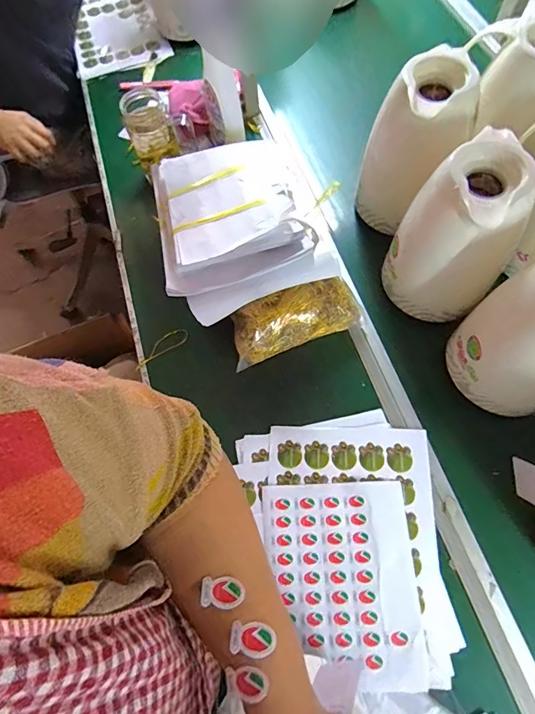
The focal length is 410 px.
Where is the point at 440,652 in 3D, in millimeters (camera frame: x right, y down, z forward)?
(204, 348, 479)

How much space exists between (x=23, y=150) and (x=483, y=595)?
3.873 feet

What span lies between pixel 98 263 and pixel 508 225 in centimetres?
153.6

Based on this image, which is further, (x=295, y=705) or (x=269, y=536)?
(x=269, y=536)

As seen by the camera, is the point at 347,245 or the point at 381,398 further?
the point at 347,245

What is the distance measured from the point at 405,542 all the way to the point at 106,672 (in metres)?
0.432

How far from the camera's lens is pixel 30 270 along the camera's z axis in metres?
1.639

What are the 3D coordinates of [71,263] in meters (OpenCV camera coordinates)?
(-0.794, -0.377, 1.644)

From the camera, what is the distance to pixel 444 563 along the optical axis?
512mm

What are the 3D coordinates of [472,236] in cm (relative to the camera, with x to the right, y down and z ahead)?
(24.4, -14.3, 48.3)

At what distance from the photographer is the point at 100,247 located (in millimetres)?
1610

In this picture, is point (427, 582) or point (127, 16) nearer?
point (427, 582)

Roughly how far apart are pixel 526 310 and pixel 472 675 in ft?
1.386

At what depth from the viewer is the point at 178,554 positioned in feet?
0.958

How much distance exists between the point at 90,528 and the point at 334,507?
405mm

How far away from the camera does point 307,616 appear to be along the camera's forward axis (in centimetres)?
49.9

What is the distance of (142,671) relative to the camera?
220mm

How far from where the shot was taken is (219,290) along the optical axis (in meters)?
0.586

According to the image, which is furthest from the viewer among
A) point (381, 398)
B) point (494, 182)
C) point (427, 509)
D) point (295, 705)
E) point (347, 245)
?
point (347, 245)

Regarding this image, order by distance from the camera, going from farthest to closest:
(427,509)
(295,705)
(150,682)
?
1. (427,509)
2. (295,705)
3. (150,682)

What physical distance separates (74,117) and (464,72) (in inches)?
38.10

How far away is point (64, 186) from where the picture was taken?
45.68 inches

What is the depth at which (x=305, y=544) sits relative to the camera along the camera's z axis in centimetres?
53.1
